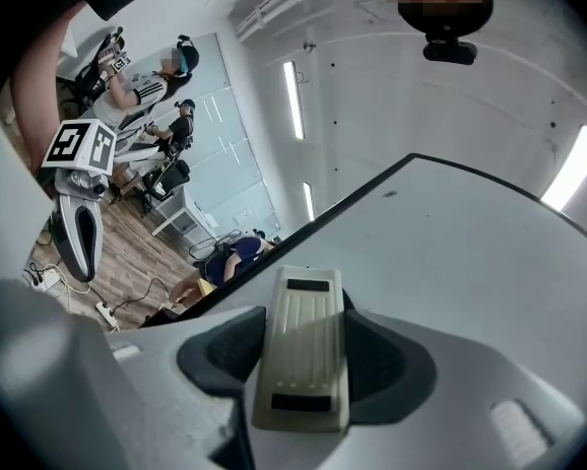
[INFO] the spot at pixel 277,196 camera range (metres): 5.04
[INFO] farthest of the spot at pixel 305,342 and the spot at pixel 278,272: spot at pixel 278,272
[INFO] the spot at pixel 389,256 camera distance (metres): 0.15
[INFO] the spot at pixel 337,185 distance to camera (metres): 3.70
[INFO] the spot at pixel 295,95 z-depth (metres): 1.86
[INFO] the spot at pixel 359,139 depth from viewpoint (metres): 2.52
